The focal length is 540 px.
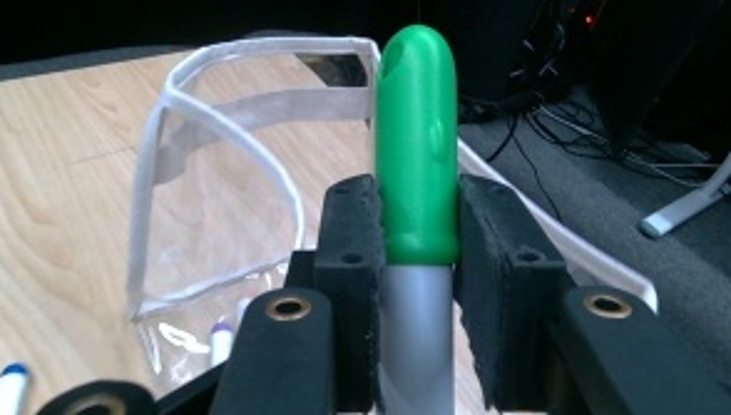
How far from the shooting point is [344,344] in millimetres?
78

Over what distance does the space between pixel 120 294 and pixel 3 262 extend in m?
0.092

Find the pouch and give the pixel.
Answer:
(217,108)

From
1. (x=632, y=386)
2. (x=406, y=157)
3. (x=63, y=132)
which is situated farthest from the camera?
(x=63, y=132)

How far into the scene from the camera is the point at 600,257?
9.08 inches

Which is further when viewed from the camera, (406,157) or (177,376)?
(177,376)

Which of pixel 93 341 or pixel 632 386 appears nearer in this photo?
pixel 632 386

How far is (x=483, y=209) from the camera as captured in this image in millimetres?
93

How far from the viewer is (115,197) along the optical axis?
47.6 centimetres

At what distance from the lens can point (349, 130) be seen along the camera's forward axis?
614 mm

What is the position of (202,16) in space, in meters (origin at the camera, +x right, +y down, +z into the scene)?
(-0.393, -0.463, 1.285)

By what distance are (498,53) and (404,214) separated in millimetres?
1699

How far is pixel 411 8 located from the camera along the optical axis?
5.403 ft

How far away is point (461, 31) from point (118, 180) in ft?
4.596

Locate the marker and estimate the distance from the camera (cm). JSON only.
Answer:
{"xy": [418, 175], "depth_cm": 11.2}

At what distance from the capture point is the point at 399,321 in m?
0.101

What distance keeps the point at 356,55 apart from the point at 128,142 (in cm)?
28.7

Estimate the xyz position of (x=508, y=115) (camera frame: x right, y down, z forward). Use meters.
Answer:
(0.520, -0.335, 1.946)

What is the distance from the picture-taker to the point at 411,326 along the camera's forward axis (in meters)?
0.100
